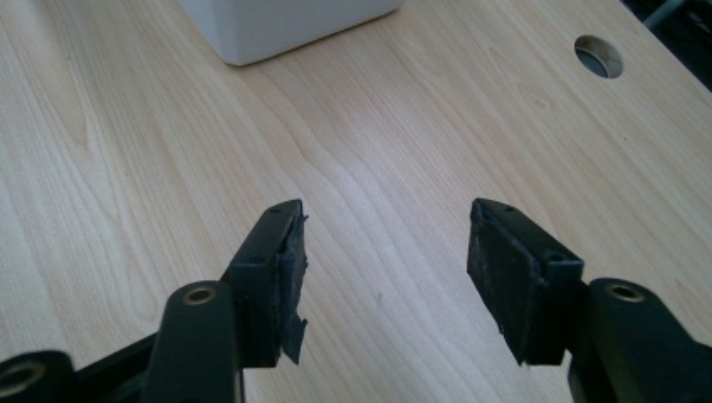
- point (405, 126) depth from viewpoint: 9.9 inches
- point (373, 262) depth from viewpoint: 8.3 inches
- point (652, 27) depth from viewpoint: 50.4 inches
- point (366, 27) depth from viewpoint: 11.0 inches
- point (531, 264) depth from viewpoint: 2.8 inches
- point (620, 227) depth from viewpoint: 10.1 inches
